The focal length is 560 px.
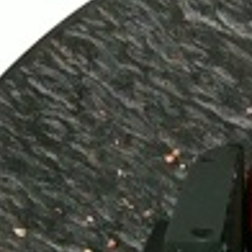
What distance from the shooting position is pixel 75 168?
12.8cm

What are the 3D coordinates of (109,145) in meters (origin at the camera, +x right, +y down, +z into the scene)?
(-0.003, 0.004, 0.126)

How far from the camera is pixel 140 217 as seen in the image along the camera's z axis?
0.403 ft

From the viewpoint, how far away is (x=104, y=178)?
12.6 centimetres

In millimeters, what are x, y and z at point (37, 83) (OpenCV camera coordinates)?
(-18, -9, 129)

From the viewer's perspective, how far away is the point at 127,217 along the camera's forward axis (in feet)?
0.406

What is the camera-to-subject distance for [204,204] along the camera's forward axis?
7.9 cm

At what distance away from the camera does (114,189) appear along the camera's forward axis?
0.125 m

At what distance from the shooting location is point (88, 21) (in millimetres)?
126

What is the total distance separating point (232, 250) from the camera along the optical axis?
0.256 ft

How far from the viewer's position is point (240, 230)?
86mm

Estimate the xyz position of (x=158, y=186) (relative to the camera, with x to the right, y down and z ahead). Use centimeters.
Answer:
(0.7, 1.3, 12.2)
